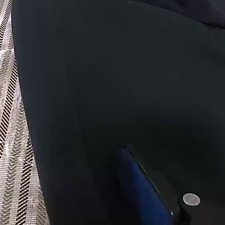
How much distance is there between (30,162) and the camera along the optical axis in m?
0.116

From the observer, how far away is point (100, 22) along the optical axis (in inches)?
6.35

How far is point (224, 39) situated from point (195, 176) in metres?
0.126

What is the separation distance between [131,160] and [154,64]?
7.2cm

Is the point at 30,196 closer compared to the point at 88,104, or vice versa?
the point at 30,196

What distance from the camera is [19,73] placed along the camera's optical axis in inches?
5.07

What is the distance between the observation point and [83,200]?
4.08 inches

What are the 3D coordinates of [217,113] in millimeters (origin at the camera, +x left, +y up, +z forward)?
(-69, -3, 150)

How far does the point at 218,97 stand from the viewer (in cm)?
15.8

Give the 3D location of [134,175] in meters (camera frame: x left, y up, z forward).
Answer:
(-0.010, -0.026, 0.103)

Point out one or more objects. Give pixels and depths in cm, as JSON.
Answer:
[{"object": "black sweatshirt", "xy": [178, 60], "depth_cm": 16.3}]

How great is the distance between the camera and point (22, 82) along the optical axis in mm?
126

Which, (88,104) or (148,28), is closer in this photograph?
(88,104)

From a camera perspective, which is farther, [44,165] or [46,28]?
[46,28]

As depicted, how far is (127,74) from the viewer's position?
0.477 ft

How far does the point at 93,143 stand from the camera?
0.392ft

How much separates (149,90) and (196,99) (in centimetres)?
3.3

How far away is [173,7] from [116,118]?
0.426 feet
